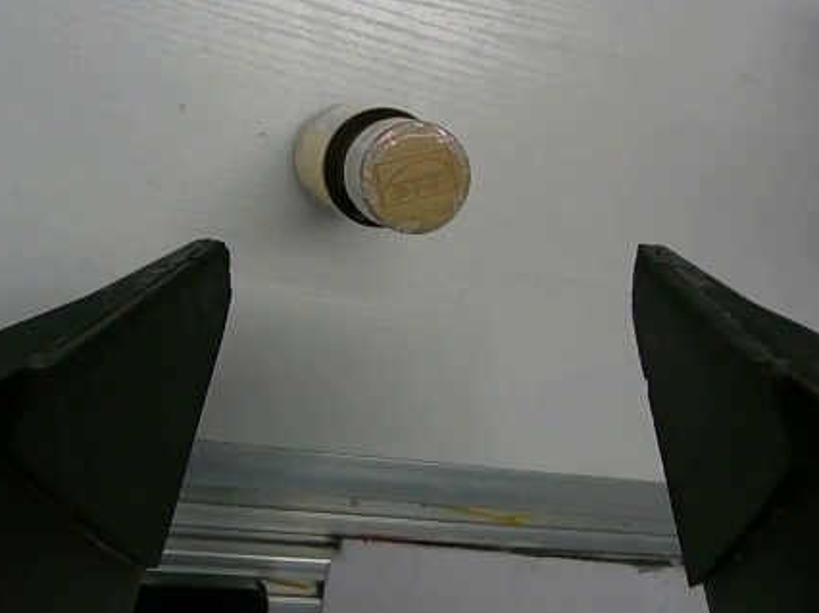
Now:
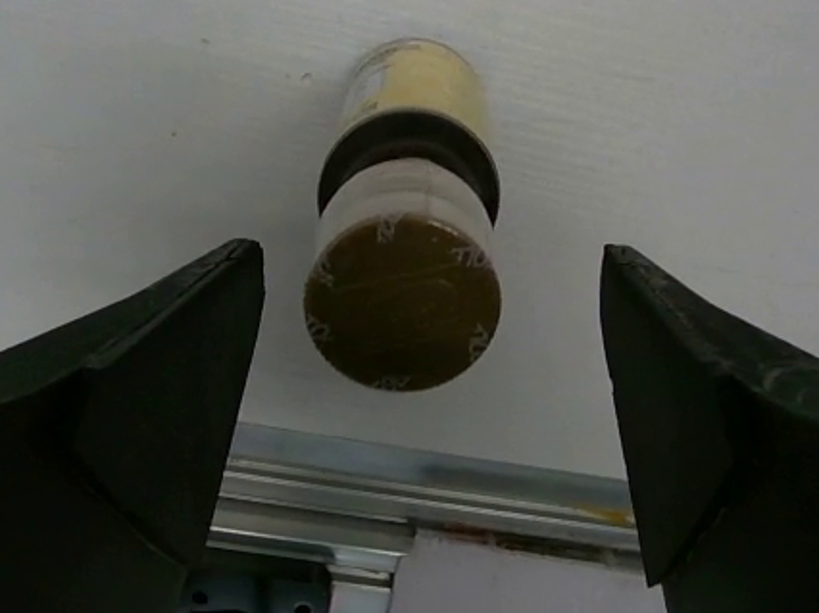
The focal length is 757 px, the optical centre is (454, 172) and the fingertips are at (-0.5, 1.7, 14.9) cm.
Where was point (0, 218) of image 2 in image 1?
out of view
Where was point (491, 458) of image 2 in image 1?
[404, 461]
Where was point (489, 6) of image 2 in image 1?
[399, 84]
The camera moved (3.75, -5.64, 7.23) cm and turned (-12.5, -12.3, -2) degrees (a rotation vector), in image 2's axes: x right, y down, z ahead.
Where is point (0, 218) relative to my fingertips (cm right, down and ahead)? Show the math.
Same point in image 1: out of view, so can't triangulate
Depth by eye ≈ 25.5 cm
Right of the camera ≈ -15.5 cm
Down from the camera ≈ 1.6 cm
From the fingertips = (right, down, depth) - fingertips = (-15.5, 1.6, 25.5) - (-0.5, 1.7, 14.9) = (-15.0, -0.1, 10.6) cm
Between the fingers? no
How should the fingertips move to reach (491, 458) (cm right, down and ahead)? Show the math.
Same point in image 1: (404, 461)
Lens distortion: small
With the camera's turn undone = (404, 461) rotated by (12.5, 12.3, 2) degrees = (559, 286)
Parallax in y = 286 - 458 = -172 px
Pixels from centre = 286 - 172 = 114 px
Depth = (focal length × move down - pixels from centre × move ahead) / parallax = (757 × (-5.64) - 114 × 7.23) / (-172) = (-4269.48 - 824.22) / (-172) = -5093.7 / (-172) = 29.6 cm
Right of the camera = (x - centre x) × depth / focal length = (491 - 454) × 29.6 / 757 = 1.4 cm
Down from the camera = (y - centre y) × depth / focal length = (458 - 172) × 29.6 / 757 = 11.2 cm
From the fingertips = (right, down, depth) - fingertips = (1.4, 11.2, 29.6) - (-0.5, 1.7, 14.9) = (1.9, 9.5, 14.7) cm
Between the fingers? no
